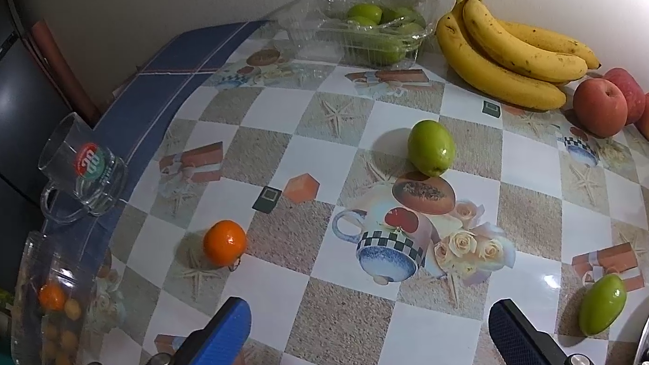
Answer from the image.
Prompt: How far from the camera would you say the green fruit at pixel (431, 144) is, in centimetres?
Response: around 21.9 centimetres

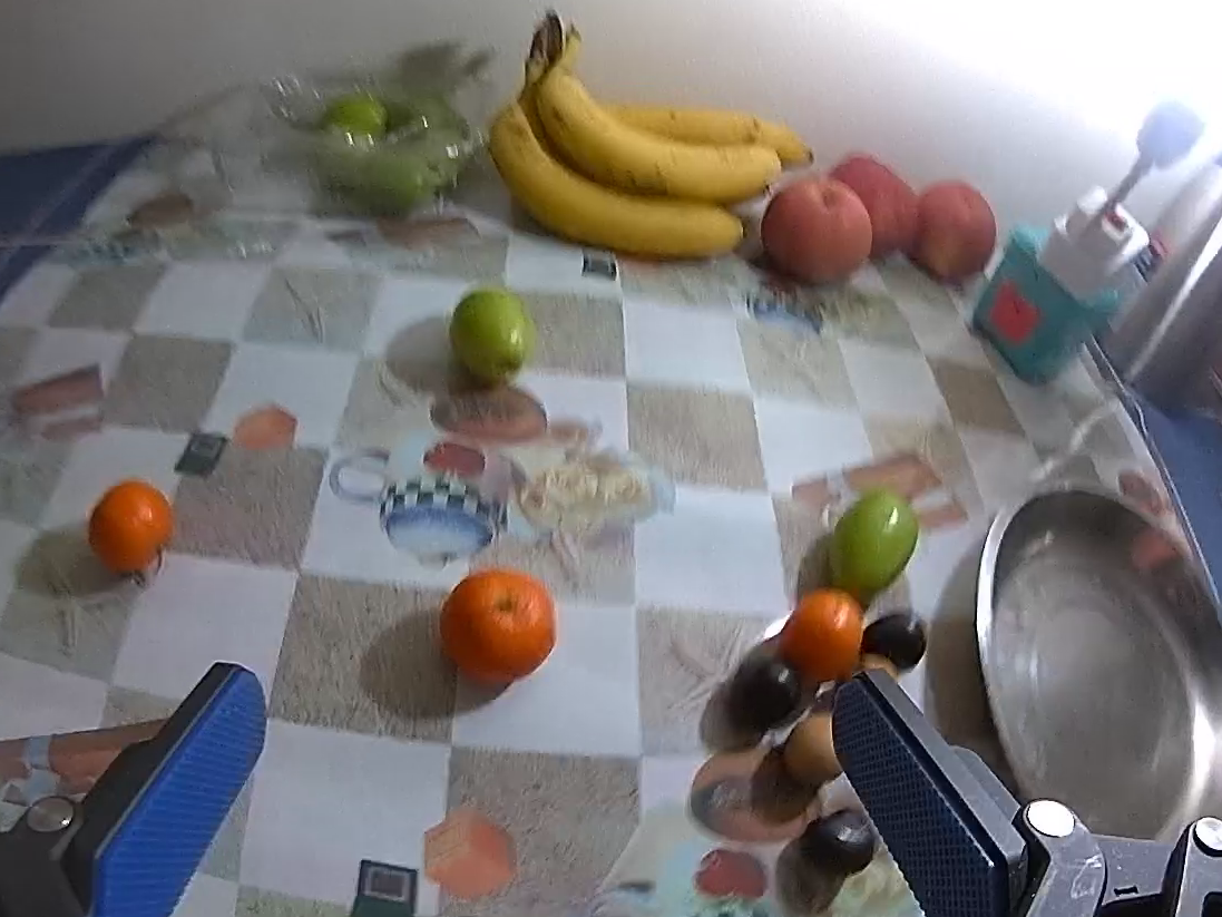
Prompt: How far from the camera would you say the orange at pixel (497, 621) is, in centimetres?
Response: around 22.1 centimetres

